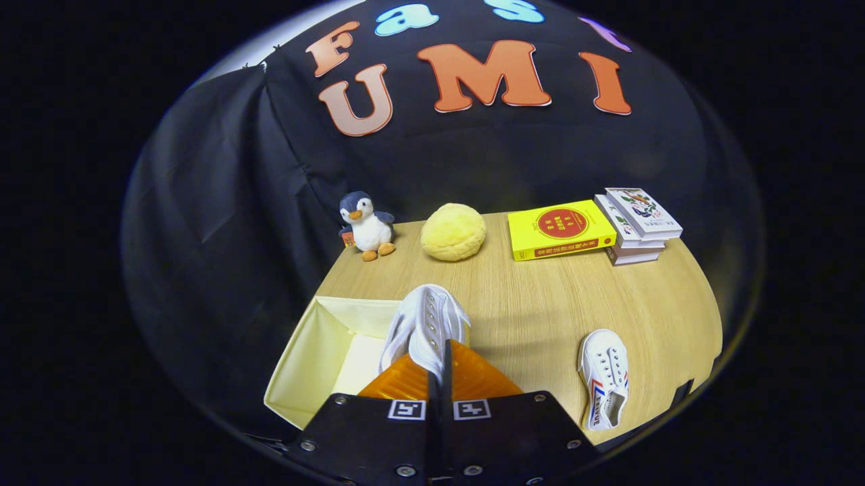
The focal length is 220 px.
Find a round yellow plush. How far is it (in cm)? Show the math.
Pixel: (453, 232)
Edge pixels: (421, 232), (486, 232)
Size in pixels = 486 − 421 = 65 px
Physical size ≈ 15.6 cm
Depth = focal length × physical size / size in pixels = 220 × 15.6 / 65 = 52.8 cm
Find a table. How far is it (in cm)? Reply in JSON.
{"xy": [540, 304], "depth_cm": 40.1}
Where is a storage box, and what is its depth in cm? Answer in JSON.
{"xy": [317, 351], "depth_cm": 31.2}
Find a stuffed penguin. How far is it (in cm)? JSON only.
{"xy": [367, 226], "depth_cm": 60.7}
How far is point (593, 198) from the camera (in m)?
0.620
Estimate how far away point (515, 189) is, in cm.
69.1
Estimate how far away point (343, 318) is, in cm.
35.4
